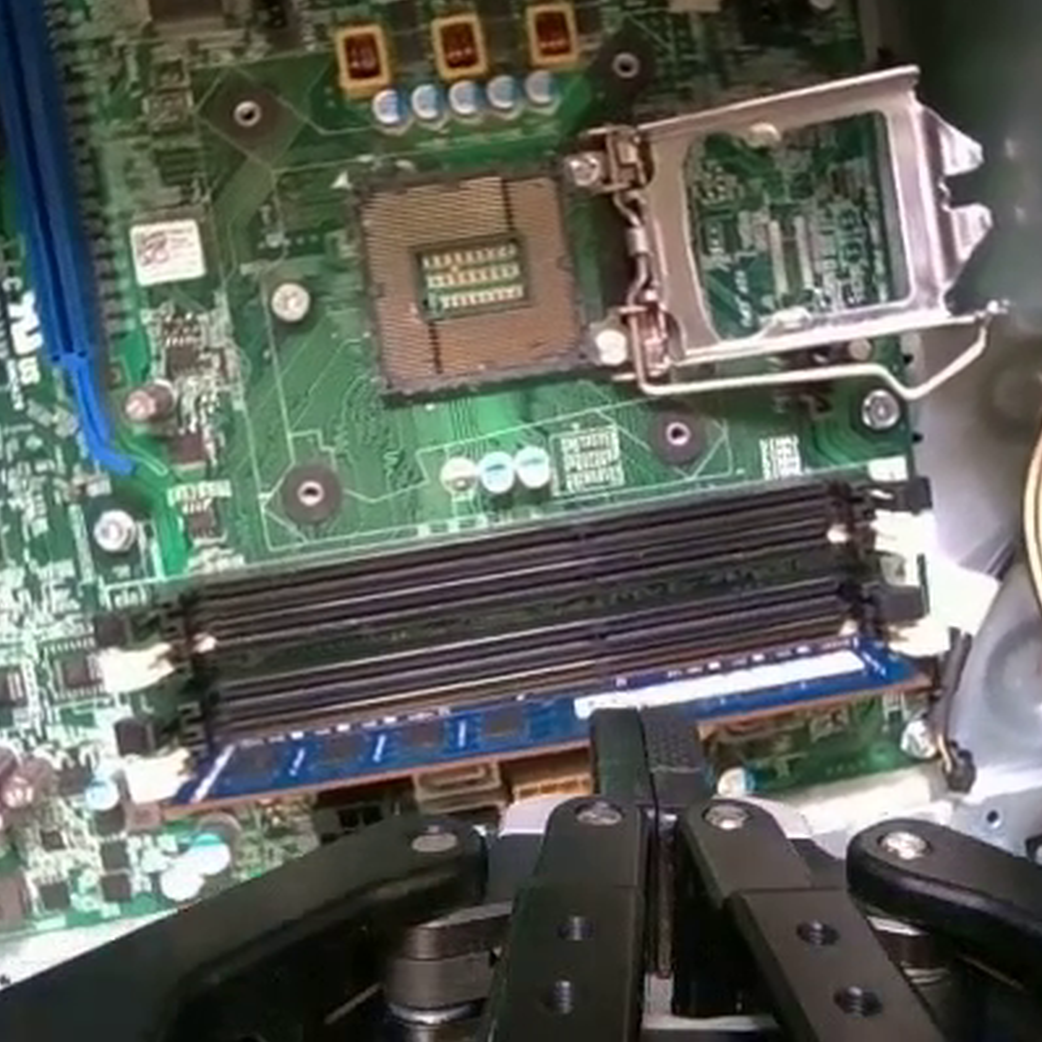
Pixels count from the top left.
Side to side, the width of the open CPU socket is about 3.9 cm.
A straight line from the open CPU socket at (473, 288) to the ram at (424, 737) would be 8.7 cm long.
